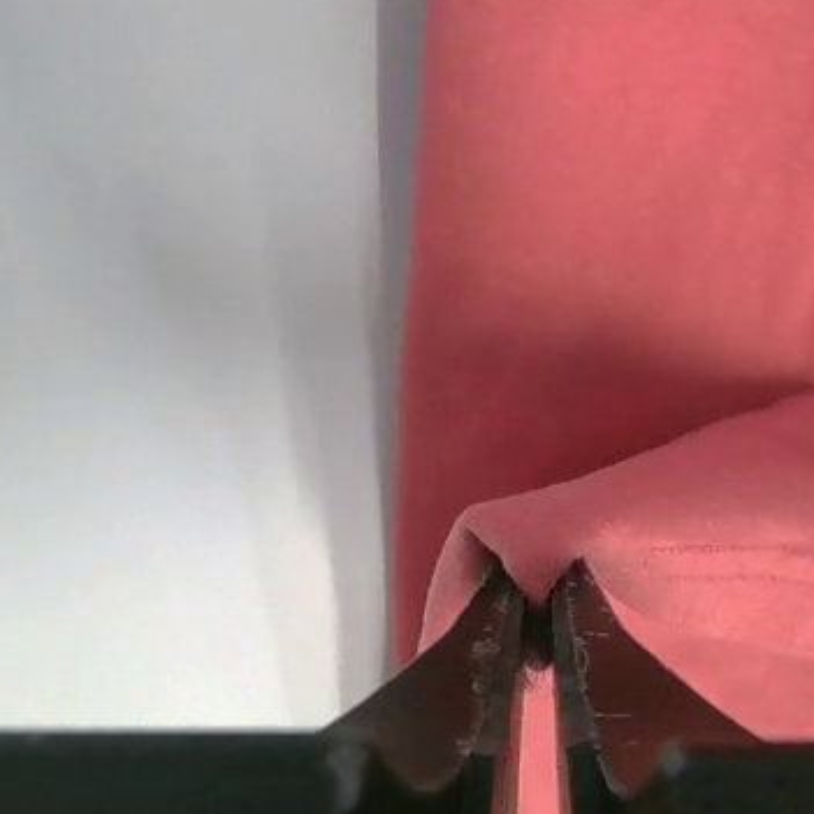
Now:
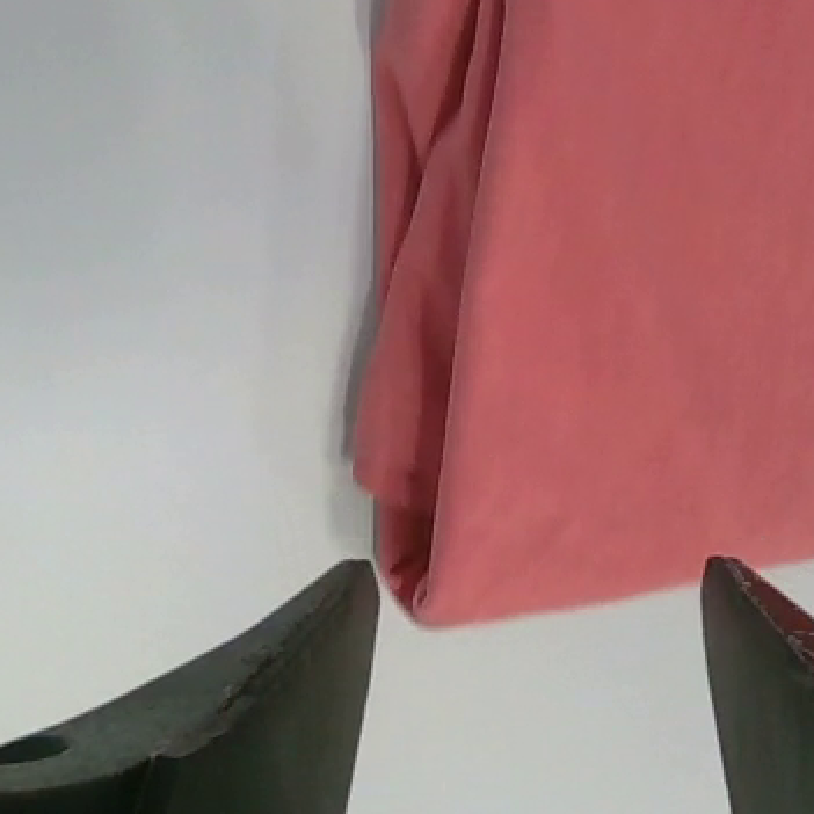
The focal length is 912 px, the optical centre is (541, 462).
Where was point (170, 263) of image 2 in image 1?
[139, 20]
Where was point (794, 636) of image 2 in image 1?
on the gripper
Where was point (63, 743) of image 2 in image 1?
on the gripper
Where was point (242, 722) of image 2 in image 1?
on the gripper
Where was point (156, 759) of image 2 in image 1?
on the gripper
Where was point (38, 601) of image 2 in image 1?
out of view
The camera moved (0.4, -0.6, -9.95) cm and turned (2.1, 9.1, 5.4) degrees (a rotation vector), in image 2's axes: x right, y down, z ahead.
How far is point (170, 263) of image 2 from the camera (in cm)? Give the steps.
Match in image 1: (139, 20)
Lens distortion: small
Without the rotation = (139, 20) rotated by (-2.1, -9.1, -5.4) degrees = (-83, 72)
Shift in x = -83 − 170 = -253 px
Pixels from centre = -83 − 541 = -624 px
Depth = (focal length × move right − pixels from centre × move ahead) ÷ shift = (912 × 0.4 − (-624) × (-9.95)) ÷ (-253) = (364.8 − 6208.8) ÷ (-253) = -5844 ÷ (-253) = 23.1 cm
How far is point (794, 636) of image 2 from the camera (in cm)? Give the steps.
Match in image 1: it moves with the camera, so can't triangulate
Depth by eye ≈ 10.6 cm
